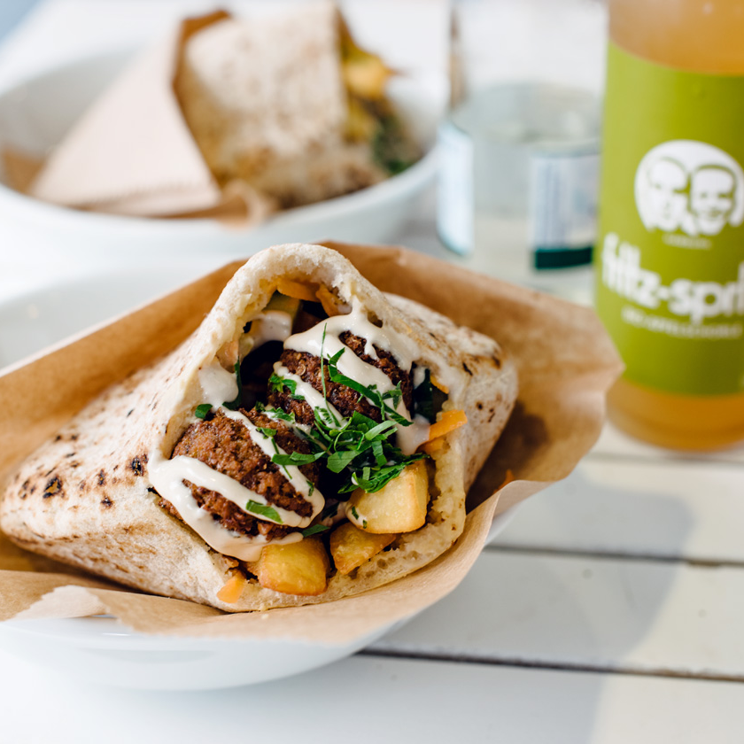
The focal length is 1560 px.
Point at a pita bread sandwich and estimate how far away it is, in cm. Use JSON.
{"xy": [275, 445], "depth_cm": 40.3}
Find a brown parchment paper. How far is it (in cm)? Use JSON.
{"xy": [64, 377], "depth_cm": 46.8}
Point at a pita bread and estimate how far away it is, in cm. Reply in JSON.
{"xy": [158, 405], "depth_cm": 41.2}
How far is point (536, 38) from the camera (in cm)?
66.7
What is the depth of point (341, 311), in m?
0.42
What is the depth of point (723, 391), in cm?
50.7
